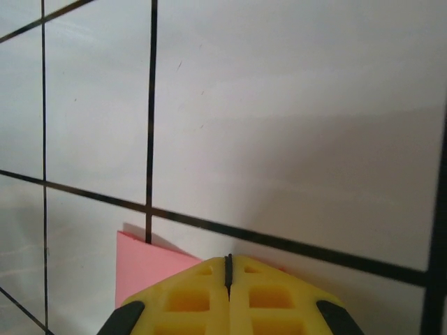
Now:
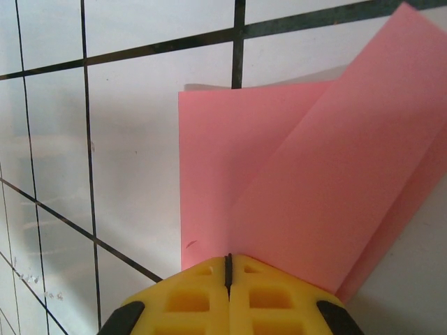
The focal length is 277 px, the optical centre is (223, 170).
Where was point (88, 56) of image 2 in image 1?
[47, 179]
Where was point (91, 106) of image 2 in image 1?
[48, 219]
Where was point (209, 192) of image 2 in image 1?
hidden
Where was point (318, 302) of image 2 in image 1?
on the gripper
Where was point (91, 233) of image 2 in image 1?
[44, 324]
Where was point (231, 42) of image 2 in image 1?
[144, 213]
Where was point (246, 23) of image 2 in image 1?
[152, 205]
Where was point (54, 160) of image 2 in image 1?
[13, 252]
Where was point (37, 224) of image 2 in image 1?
out of view
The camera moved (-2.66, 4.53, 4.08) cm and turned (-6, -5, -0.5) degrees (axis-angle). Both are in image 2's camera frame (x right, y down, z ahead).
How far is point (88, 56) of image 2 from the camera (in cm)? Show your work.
Match in image 1: (47, 179)
Lens distortion: small
Without the rotation = (47, 179) rotated by (6, 5, 0.5) degrees = (79, 149)
Shift in y = 149 - 56 = 93 px
Pixels from centre = 149 - 170 = -21 px
Depth = (focal length × move down - pixels from centre × move ahead) / shift = (277 × 4.53 - (-21) × 4.08) / 93 = (1254.81 - (-85.68)) / 93 = 1340.49 / 93 = 14.4 cm
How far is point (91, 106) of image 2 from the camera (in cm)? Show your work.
Match in image 1: (48, 219)
Lens distortion: small
Without the rotation = (48, 219) rotated by (6, 5, 0.5) degrees = (82, 187)
Shift in y = 187 - 106 = 81 px
Pixels from centre = 187 - 170 = 17 px
Depth = (focal length × move down - pixels from centre × move ahead) / shift = (277 × 4.53 - 17 × 4.08) / 81 = (1254.81 - 69.36) / 81 = 1185.45 / 81 = 14.6 cm
